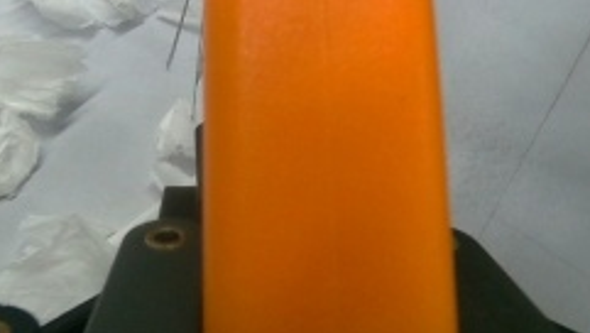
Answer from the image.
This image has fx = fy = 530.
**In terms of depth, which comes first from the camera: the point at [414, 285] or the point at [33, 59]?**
the point at [414, 285]

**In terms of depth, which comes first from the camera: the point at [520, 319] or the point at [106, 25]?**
the point at [520, 319]

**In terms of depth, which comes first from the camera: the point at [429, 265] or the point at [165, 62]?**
the point at [429, 265]

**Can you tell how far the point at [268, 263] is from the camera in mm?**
about 60 mm

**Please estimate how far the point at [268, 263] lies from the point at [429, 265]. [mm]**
about 19 mm

